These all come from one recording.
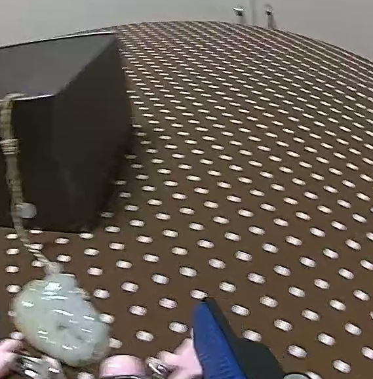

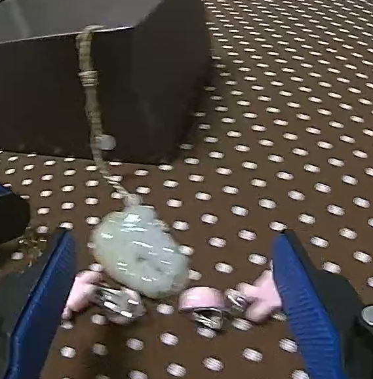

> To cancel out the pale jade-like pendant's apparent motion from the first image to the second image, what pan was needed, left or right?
Right.
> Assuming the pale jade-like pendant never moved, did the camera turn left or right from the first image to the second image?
Left.
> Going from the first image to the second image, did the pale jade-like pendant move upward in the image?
Yes.
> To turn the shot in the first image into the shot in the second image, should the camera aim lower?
Yes.
